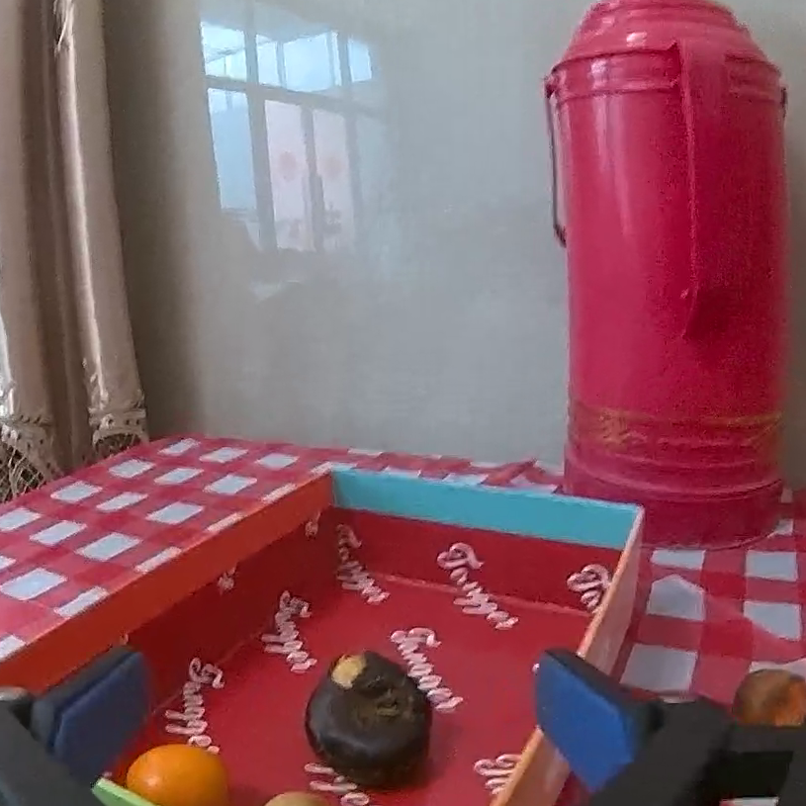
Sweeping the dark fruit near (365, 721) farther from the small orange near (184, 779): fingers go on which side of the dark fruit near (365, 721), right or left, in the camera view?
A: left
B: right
A: left
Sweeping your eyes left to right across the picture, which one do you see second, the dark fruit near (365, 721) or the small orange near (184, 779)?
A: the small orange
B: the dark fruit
B: the dark fruit
